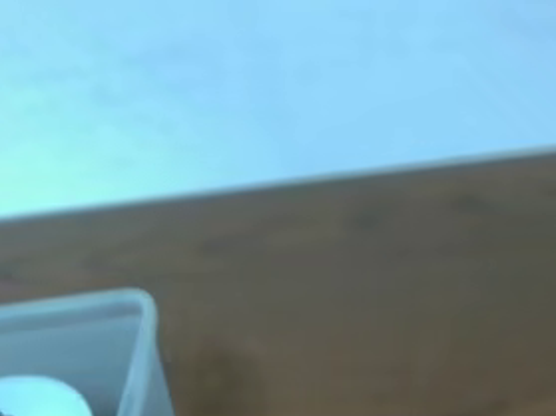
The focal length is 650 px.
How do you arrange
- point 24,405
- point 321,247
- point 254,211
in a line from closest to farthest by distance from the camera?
point 24,405
point 321,247
point 254,211

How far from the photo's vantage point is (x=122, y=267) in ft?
1.857

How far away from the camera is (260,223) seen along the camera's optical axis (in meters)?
0.590

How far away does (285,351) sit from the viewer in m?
0.428

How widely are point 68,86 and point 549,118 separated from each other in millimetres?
442

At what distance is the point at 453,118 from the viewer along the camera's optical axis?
1.960 feet

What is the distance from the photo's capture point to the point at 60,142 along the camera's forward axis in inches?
24.88

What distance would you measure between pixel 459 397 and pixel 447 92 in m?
0.313

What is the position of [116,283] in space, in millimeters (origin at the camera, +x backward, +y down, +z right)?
(-545, 63, -133)

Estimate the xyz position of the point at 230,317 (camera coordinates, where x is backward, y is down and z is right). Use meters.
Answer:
(-0.473, 0.080, -0.034)

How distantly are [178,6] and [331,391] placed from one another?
35.1 centimetres

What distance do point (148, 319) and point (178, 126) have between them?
0.325 metres

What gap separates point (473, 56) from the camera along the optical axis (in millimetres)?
568

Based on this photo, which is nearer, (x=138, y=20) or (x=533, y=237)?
(x=533, y=237)

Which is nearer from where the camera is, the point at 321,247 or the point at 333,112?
the point at 321,247

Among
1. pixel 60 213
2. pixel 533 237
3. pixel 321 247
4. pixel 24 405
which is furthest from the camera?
pixel 60 213

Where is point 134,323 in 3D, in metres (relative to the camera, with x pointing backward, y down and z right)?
(-0.339, 0.060, -0.074)

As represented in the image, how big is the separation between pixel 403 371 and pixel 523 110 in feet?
1.027

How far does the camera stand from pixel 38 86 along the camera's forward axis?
606 millimetres

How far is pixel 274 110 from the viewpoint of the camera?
1.978 feet

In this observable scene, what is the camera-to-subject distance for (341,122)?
606 millimetres

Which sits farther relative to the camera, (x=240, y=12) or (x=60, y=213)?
(x=60, y=213)

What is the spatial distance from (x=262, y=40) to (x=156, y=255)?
8.22 inches
